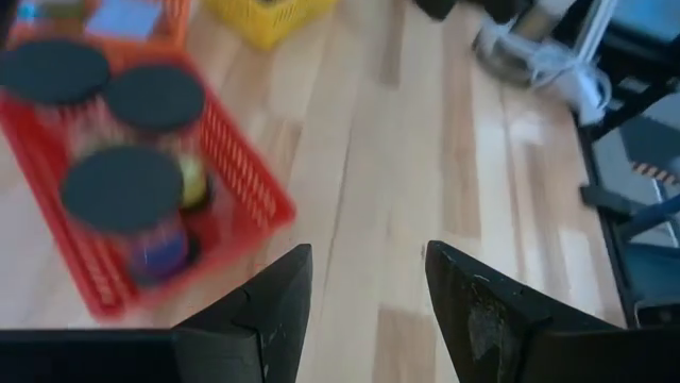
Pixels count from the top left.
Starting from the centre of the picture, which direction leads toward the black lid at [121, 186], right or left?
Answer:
Left.
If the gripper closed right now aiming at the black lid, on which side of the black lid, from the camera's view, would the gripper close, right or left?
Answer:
Right.
